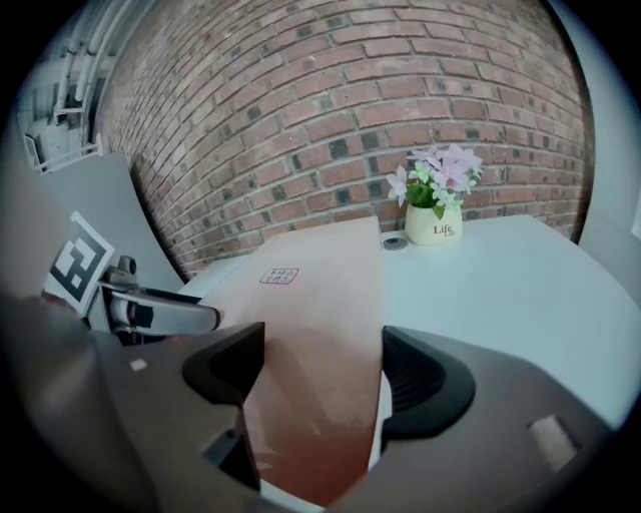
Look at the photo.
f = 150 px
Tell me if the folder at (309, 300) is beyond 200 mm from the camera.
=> Nope.
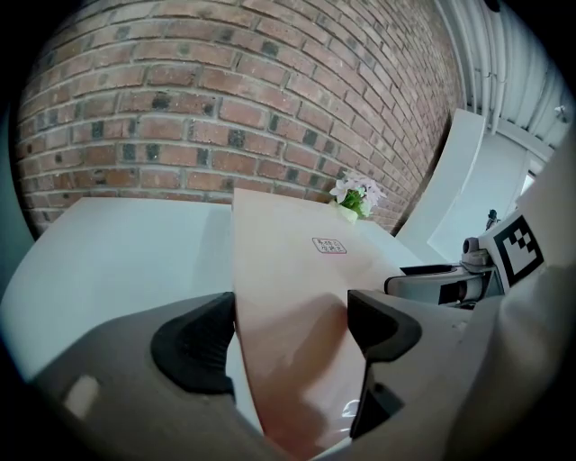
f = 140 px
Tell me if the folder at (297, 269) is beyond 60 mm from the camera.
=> Yep.
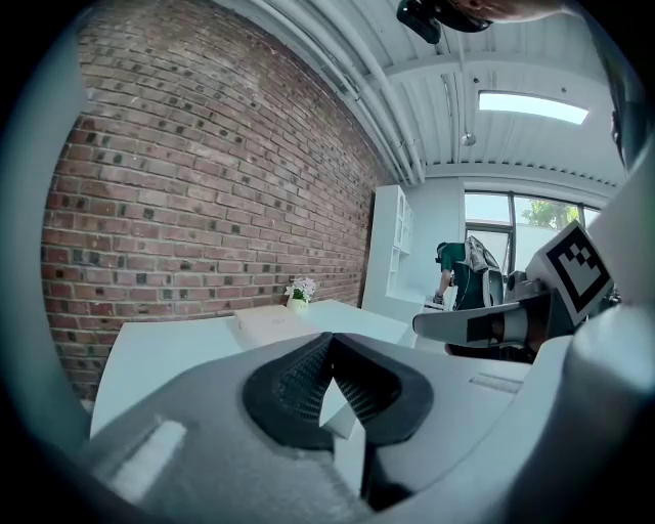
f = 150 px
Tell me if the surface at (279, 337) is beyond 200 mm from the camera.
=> Yep.
